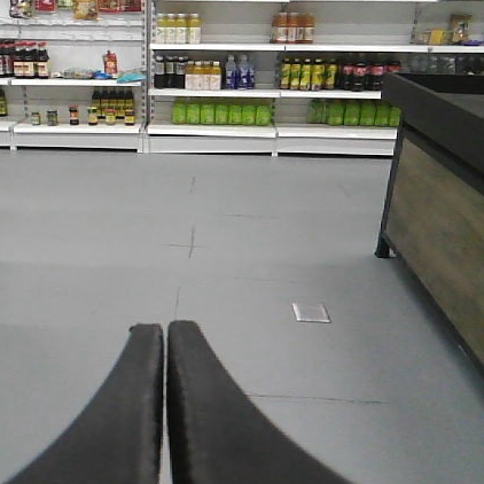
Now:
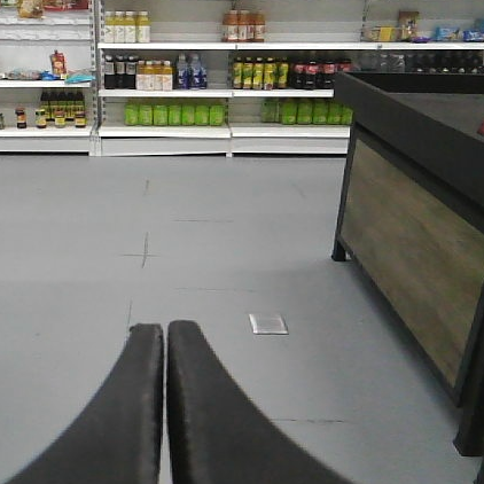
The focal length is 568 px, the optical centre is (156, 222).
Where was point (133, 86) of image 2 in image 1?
[182, 86]
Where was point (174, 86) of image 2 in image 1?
[222, 86]
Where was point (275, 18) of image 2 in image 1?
[325, 21]
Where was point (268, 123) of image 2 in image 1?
[315, 123]
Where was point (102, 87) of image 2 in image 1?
[152, 86]
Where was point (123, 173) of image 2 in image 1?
[170, 170]
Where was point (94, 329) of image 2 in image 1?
[144, 311]
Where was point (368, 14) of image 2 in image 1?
[419, 17]
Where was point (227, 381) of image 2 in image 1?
on the gripper
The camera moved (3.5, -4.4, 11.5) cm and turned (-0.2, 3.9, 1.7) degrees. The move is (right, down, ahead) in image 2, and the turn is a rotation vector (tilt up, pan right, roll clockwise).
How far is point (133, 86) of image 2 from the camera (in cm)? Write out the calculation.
In image 1: (182, 86)
Lens distortion: small
Without the rotation = (182, 86) rotated by (0.2, -3.9, -1.7) degrees = (139, 84)
Parallax in x = 139 - 133 = 6 px, too small to triangulate
Depth by eye ≈ 391.2 cm
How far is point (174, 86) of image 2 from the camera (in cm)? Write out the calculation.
In image 1: (222, 86)
Lens distortion: small
Without the rotation = (222, 86) rotated by (0.2, -3.9, -1.7) degrees = (179, 83)
Parallax in x = 179 - 174 = 5 px, too small to triangulate
Depth by eye ≈ 390.3 cm
